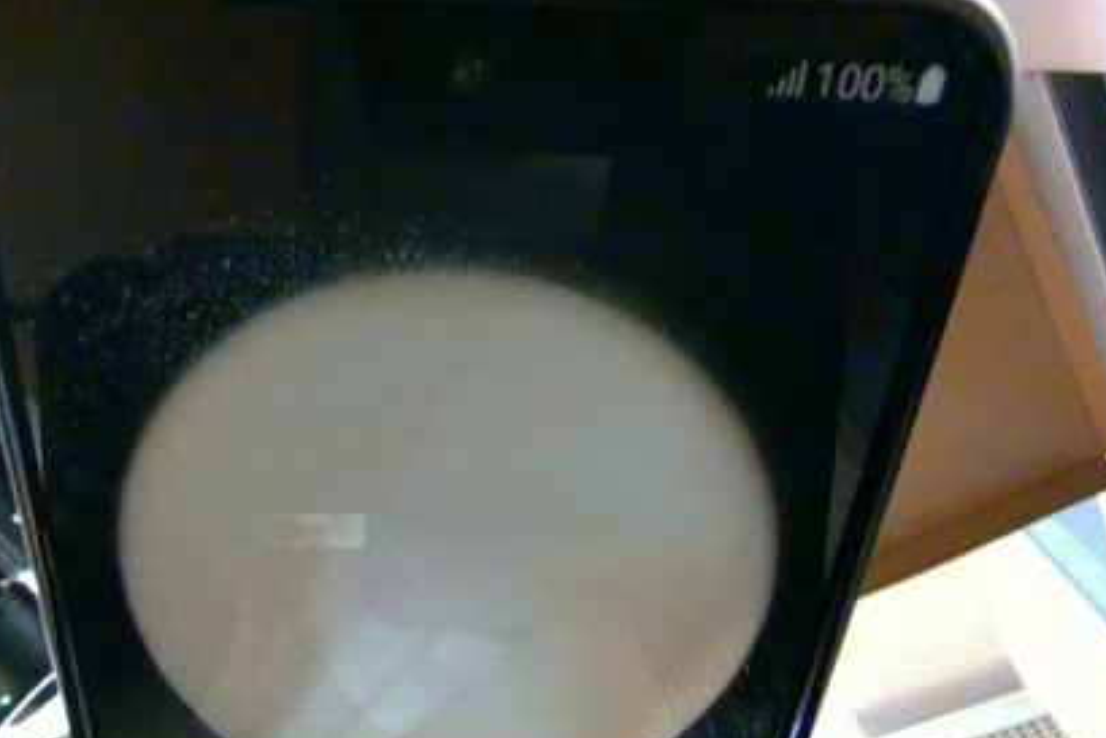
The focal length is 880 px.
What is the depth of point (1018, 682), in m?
2.31
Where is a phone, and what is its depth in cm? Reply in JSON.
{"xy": [466, 274], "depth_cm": 6.7}
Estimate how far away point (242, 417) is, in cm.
7.2
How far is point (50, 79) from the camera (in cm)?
6.1
